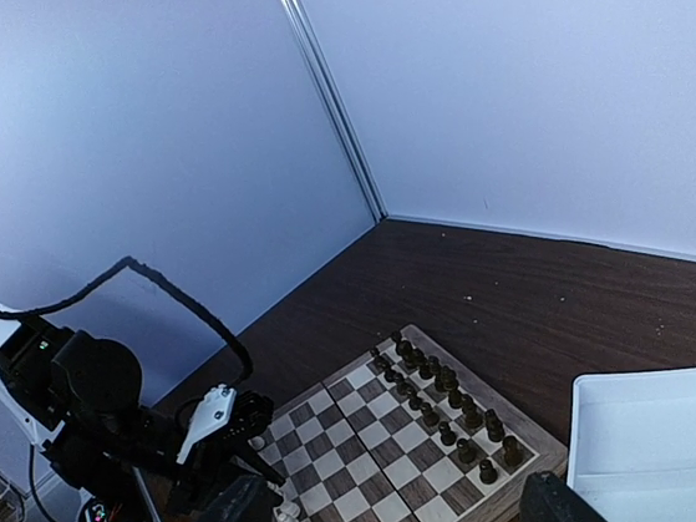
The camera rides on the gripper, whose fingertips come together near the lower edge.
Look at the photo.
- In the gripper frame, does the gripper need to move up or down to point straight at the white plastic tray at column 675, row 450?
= down
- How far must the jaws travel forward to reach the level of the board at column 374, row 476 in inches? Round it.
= 8
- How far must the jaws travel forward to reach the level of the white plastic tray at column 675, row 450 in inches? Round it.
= 6
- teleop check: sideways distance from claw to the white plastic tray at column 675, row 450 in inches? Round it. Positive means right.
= 10
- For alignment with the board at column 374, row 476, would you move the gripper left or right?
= left
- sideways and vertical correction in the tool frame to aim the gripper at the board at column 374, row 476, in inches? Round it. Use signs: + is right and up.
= [-1, -10]
